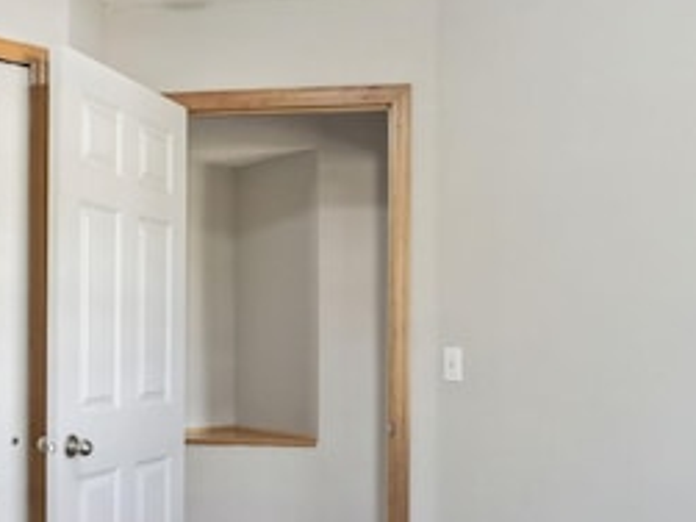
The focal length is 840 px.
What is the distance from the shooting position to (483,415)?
2.84m

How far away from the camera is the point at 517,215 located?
2.82m

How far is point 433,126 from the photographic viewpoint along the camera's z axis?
10.0 feet

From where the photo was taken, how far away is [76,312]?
7.62ft

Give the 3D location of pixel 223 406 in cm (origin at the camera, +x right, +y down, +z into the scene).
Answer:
(-70, 82, 460)

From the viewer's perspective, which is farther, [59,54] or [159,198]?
[159,198]

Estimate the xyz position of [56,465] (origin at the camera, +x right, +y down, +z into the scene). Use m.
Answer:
(-0.81, 0.57, 2.20)

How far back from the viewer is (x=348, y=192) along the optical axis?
14.1ft

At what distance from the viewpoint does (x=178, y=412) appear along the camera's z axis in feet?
9.30

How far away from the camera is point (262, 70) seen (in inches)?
121

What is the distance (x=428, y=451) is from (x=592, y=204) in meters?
0.98

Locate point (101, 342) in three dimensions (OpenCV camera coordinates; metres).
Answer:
(-0.74, 0.25, 2.43)

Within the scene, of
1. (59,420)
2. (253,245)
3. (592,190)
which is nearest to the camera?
(59,420)

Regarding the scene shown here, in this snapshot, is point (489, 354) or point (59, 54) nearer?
point (59, 54)

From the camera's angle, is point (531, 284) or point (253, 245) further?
point (253, 245)

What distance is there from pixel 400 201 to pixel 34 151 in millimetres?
1271

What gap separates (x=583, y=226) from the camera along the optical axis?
266 cm

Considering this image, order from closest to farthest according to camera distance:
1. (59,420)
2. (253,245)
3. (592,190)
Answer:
1. (59,420)
2. (592,190)
3. (253,245)

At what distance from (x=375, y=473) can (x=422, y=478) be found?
3.86 ft

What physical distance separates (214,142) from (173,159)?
1.44m

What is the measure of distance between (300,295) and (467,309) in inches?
63.2

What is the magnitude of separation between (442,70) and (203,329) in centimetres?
212

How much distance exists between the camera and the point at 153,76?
3.04m
